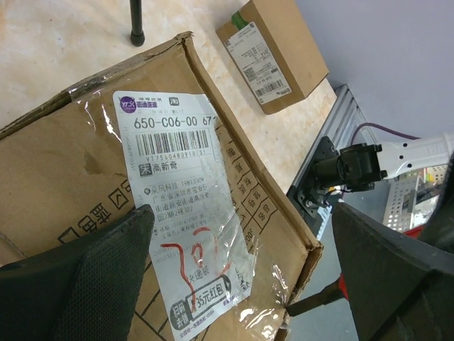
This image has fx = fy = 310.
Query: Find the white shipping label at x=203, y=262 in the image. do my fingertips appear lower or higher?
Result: Higher.
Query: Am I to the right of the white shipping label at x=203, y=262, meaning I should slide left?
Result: Yes.
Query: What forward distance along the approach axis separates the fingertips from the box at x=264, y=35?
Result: 40.1 centimeters.
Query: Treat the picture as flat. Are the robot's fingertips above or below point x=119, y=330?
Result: Above.
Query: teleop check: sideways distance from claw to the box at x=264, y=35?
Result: 3.2 centimeters right.
